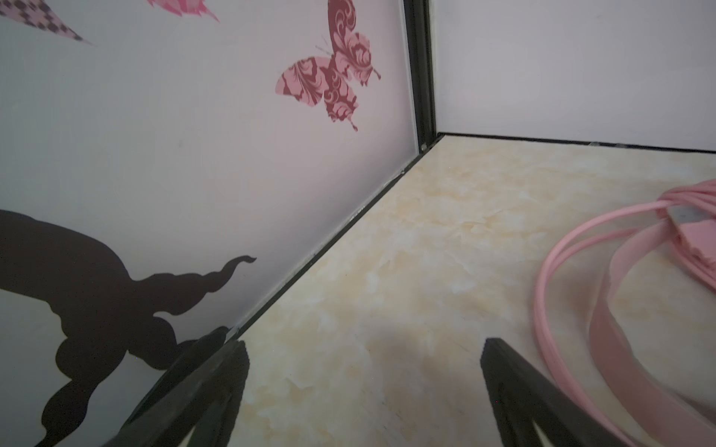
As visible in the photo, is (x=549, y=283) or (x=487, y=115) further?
(x=487, y=115)

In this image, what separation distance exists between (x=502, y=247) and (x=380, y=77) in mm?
309

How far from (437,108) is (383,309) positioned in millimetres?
401

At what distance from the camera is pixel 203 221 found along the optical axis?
0.876 ft

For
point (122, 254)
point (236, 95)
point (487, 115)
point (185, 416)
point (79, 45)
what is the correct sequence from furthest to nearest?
point (487, 115) → point (236, 95) → point (122, 254) → point (79, 45) → point (185, 416)

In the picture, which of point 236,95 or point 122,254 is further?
point 236,95

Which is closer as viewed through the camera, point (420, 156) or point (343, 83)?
point (343, 83)

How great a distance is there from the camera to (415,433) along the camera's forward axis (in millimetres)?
161

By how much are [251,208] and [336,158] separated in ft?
0.46

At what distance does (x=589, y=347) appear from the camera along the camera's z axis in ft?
0.57

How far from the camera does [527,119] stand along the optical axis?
41.0cm

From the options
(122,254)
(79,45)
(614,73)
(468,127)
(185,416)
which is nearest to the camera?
(185,416)

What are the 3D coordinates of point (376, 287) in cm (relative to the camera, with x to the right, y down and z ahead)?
(1.5, 7.0, 25.2)

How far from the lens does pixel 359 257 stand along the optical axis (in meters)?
0.29

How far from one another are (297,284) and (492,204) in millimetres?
247

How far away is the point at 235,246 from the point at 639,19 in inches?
21.01

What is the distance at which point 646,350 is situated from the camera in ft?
0.54

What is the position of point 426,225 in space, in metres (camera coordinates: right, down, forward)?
(0.079, 0.014, 0.303)

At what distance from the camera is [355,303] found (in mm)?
244

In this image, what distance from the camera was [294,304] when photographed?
25.9 centimetres

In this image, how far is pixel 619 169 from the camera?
30.0 centimetres

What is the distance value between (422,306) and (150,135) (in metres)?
0.28

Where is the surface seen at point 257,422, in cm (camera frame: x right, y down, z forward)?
(-7.7, 14.5, 18.5)
